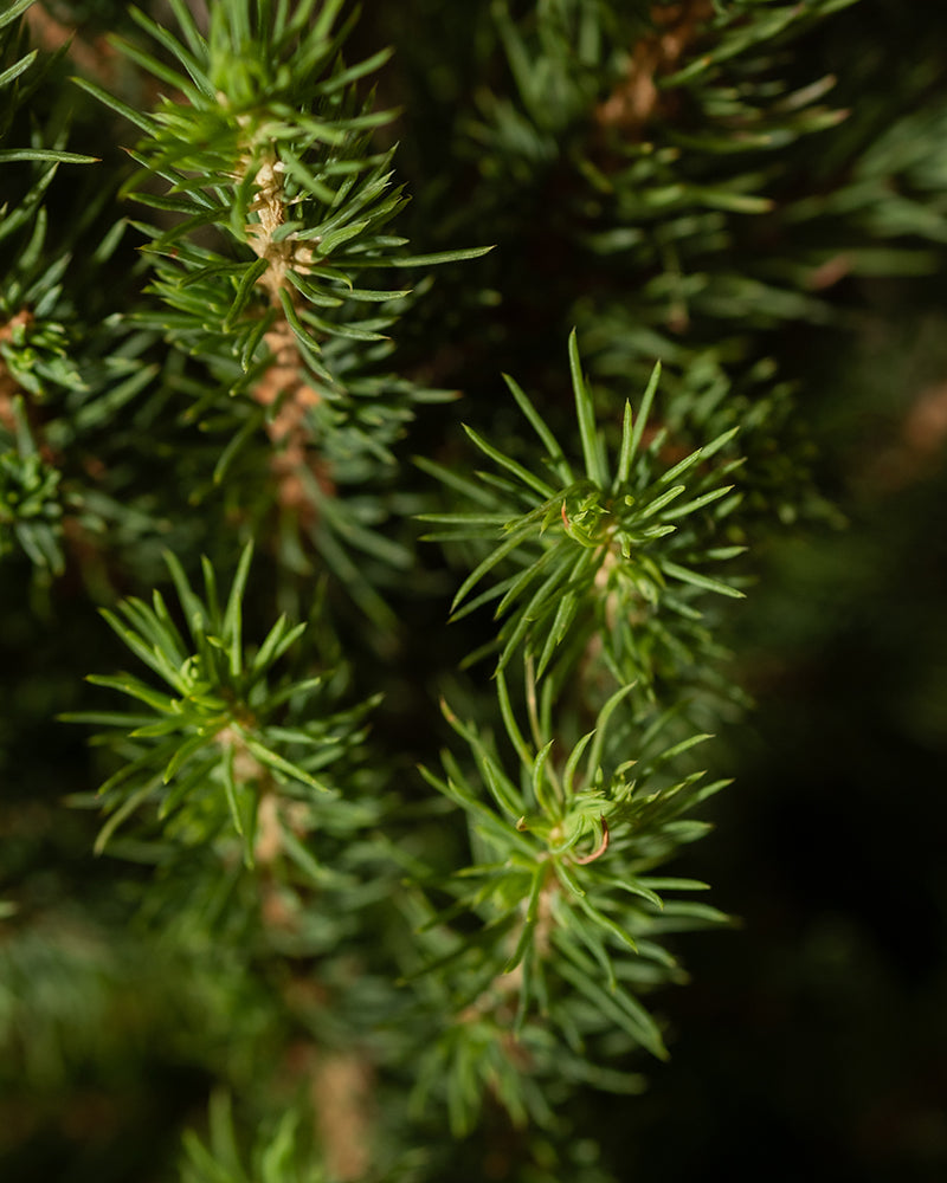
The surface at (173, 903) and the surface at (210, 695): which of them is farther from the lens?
the surface at (173, 903)
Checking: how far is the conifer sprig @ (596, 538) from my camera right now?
100 mm
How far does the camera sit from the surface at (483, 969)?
116 mm
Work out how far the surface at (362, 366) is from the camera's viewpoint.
111 mm
